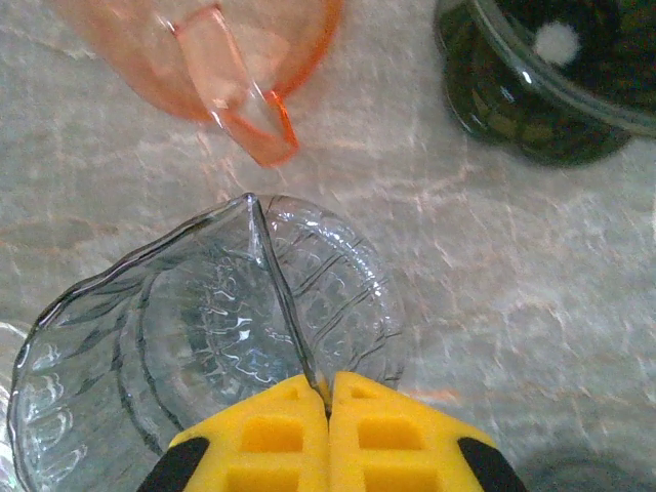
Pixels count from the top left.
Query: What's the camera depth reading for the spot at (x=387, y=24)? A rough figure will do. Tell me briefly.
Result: Maybe 17 cm.
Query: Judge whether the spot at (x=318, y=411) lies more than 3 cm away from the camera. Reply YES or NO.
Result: YES.
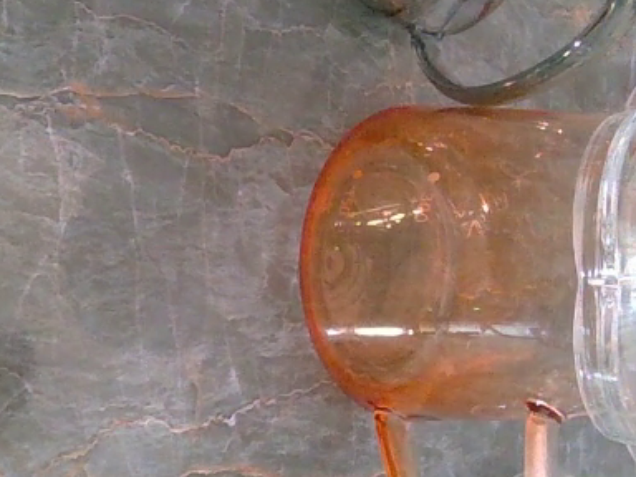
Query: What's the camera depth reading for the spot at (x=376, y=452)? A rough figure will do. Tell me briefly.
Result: Maybe 23 cm.
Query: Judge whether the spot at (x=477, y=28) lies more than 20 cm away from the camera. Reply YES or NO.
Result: YES.
